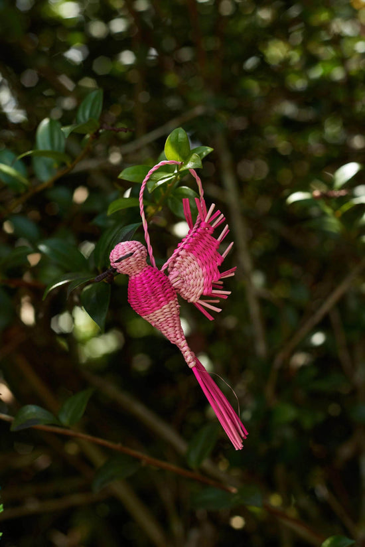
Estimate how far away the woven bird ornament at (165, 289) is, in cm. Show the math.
Opposite edges: (139, 206), (247, 435)
Actual size ≈ 16.6 cm
Apparent size = √((247 − 139)² + (435 − 206)²) = 253 px
Focal length ≈ 1600 px
Depth = focal length × actual size / apparent size = 1600 × 16.6 / 253 = 105.0 cm
